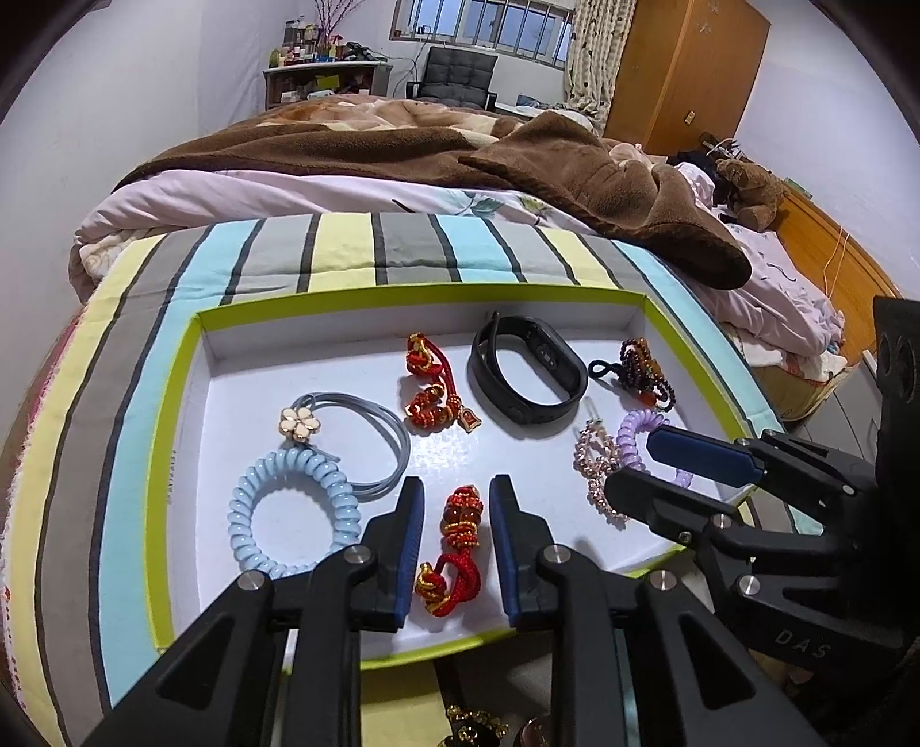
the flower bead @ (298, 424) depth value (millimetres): 130
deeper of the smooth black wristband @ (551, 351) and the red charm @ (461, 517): smooth black wristband
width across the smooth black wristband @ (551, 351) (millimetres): 62
